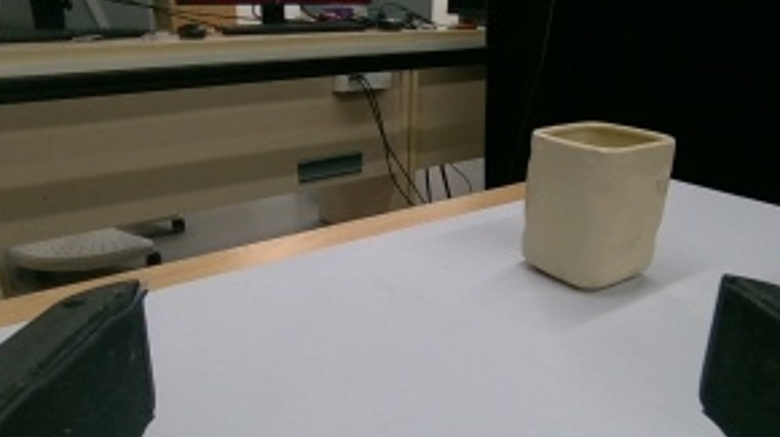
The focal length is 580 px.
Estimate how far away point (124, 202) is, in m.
1.441
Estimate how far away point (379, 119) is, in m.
1.734
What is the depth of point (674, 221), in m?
0.569
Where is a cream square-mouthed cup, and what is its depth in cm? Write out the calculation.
Location: (599, 199)
Endpoints: (527, 197), (662, 214)
Span in the image = √((662 − 527)² + (214 − 197)²) = 136 px
Real span ≈ 9.8 cm
Distance = focal length × real span / span in the image = 580 × 9.8 / 136 = 41.8 cm
